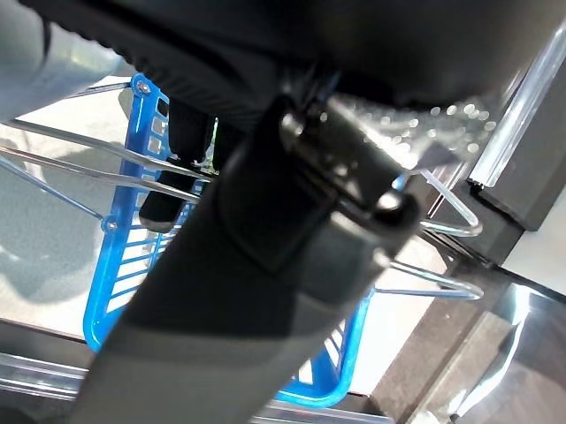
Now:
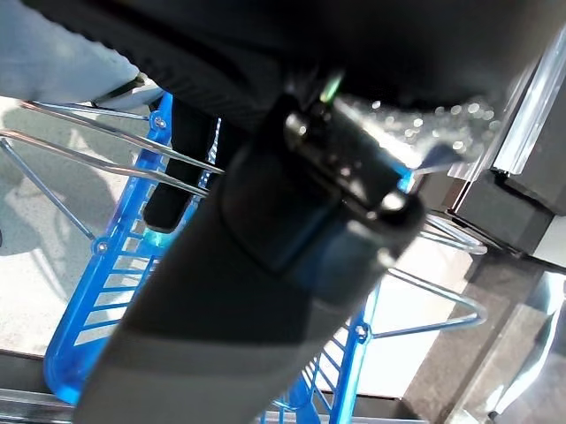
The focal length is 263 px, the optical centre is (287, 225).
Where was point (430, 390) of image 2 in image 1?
[396, 389]
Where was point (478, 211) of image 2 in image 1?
[453, 219]
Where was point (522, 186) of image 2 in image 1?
[494, 199]
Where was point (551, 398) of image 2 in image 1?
[510, 405]
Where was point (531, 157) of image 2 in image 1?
[505, 172]
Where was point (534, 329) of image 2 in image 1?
[499, 337]
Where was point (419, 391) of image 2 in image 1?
[386, 390]
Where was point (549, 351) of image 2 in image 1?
[512, 359]
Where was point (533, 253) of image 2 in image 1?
[502, 265]
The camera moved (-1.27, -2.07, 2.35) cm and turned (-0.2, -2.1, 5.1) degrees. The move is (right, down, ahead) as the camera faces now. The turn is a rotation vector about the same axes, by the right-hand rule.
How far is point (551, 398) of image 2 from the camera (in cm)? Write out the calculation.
Same point in image 1: (510, 405)
Lens distortion: too large to triangulate
Depth ≈ 71.5 cm
